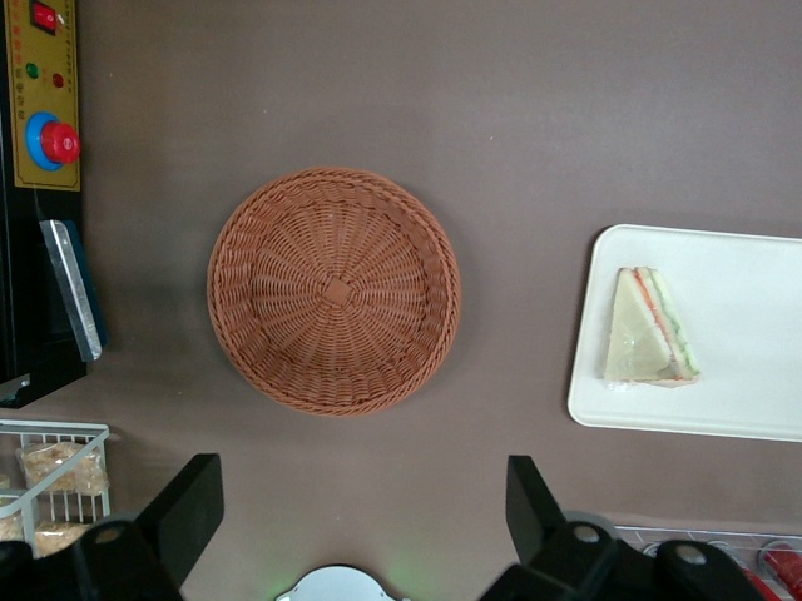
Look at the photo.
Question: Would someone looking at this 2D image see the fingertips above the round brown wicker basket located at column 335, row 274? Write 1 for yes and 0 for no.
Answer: 0

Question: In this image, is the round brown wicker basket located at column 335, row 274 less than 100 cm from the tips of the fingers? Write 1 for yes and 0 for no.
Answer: 1

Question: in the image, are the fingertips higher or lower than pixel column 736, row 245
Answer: lower

